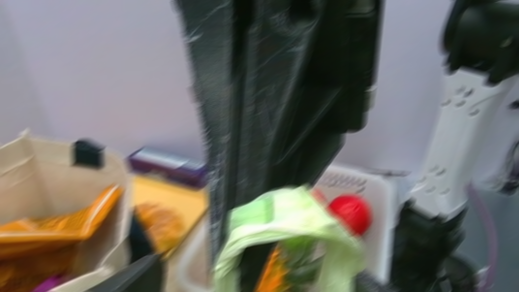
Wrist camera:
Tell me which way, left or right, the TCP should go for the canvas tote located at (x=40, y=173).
The answer is left.
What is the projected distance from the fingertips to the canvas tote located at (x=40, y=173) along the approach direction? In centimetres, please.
It's 26.7 centimeters.
